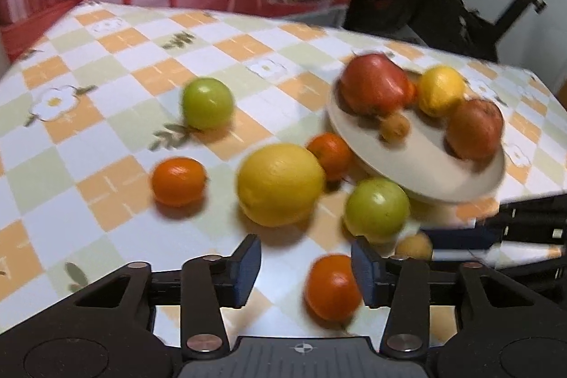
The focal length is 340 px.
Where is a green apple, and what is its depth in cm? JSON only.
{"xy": [209, 105], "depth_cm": 26.4}
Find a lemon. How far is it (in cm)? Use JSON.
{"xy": [279, 180], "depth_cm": 20.5}
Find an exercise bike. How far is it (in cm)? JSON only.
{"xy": [390, 0], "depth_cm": 126.4}
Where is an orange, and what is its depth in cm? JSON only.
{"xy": [332, 295], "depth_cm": 18.4}
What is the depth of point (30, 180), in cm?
21.1
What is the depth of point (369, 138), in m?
0.316
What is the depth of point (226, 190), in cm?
25.1
